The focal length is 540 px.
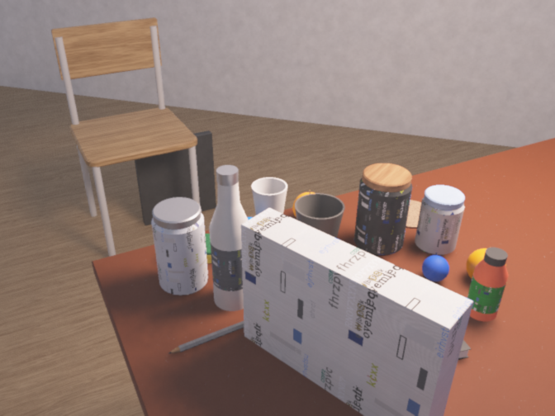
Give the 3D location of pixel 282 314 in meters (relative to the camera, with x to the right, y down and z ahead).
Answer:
(0.007, 0.140, 0.704)

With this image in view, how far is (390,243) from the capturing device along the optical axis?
0.941 m

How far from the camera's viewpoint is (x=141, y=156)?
6.669 ft

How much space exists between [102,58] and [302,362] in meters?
1.837

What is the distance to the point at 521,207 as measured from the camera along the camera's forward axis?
110.6 cm

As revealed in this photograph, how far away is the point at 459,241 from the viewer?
39.46 inches

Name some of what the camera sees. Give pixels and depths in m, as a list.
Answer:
- pencil (208, 338): 0.774 m
- ball (435, 268): 0.877 m
- cup (269, 199): 0.980 m
- jar (439, 219): 0.921 m

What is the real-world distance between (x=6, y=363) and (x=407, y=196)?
4.819 ft

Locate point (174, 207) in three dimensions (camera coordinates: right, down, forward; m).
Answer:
(-0.158, -0.001, 0.822)

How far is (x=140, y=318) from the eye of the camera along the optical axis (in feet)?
2.684

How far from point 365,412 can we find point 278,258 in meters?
0.219

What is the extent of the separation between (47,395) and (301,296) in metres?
1.291

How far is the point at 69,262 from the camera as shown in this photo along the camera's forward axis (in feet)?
7.160

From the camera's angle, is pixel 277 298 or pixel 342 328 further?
pixel 277 298

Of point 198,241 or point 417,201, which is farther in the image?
point 417,201

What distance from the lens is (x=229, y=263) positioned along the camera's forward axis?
0.786 m

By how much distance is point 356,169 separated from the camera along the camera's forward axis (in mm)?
2905
